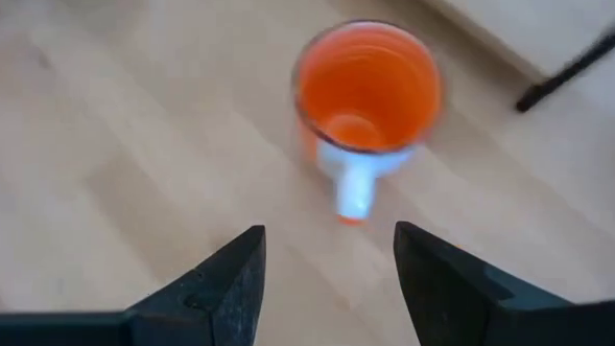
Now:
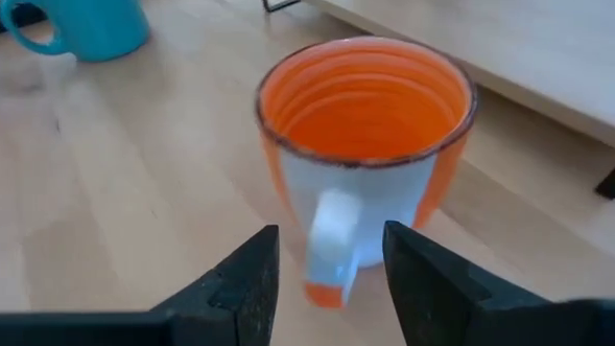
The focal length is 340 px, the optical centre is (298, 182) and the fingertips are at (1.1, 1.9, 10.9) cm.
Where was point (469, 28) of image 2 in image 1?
out of view
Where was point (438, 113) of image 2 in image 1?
[419, 91]
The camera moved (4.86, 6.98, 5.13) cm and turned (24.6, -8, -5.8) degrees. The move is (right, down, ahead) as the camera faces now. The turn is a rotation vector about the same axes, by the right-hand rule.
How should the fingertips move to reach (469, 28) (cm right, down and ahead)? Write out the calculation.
Match in image 1: out of view, so can't triangulate
Depth by eye ≈ 28.0 cm
Right of the camera = (x − centre x) × depth / focal length = (469 − 298) × 28.0 / 340 = 14.1 cm
Down from the camera = (y − centre y) × depth / focal length = (28 − 182) × 28.0 / 340 = -12.7 cm
Offset = (right, down, depth) − fingertips = (14.1, -12.7, 28.0) − (1.1, 1.9, 10.9) = (13.0, -14.6, 17.1) cm
If I closed now, would that point be between the fingertips? no
